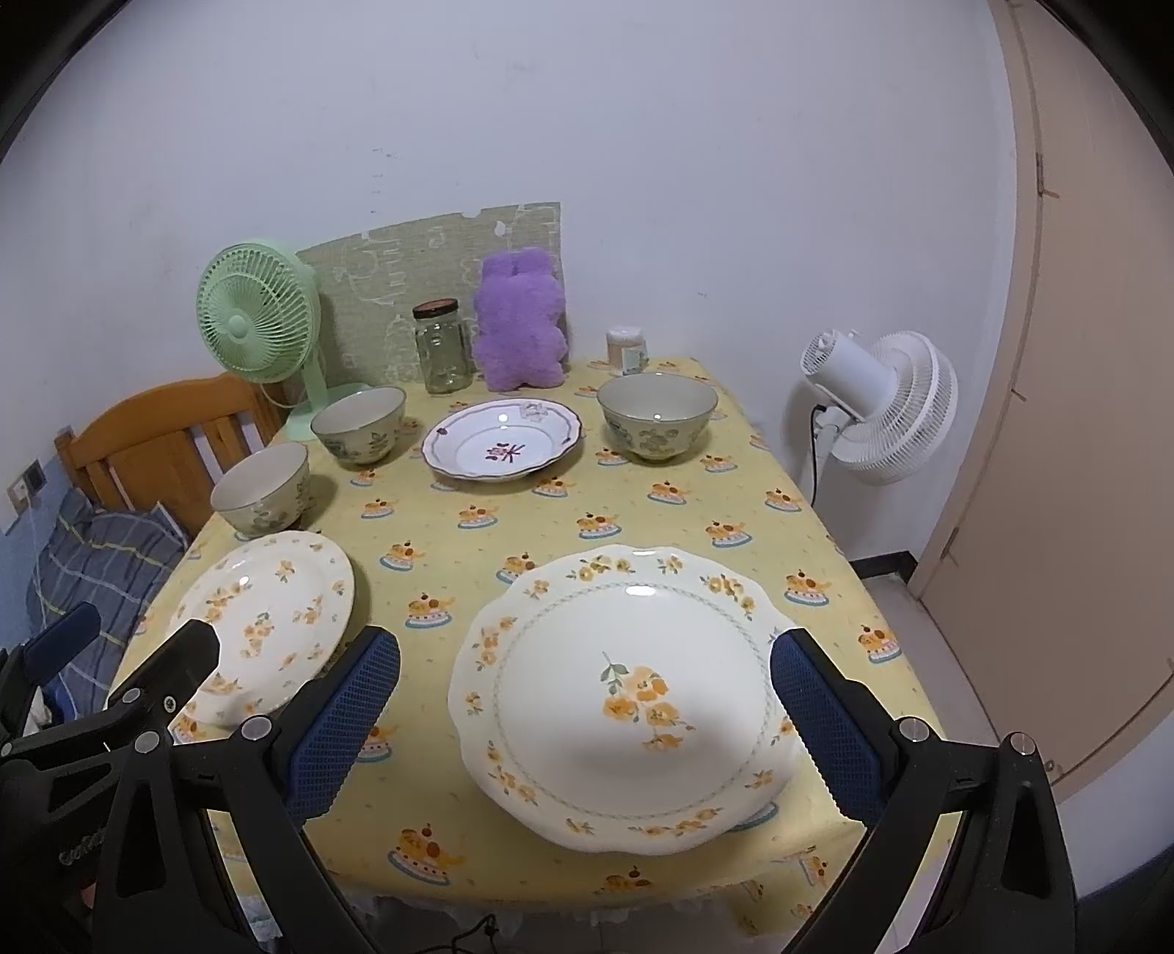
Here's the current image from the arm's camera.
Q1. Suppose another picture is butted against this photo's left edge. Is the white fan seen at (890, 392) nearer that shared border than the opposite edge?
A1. no

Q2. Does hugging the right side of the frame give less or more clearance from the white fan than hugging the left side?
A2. less

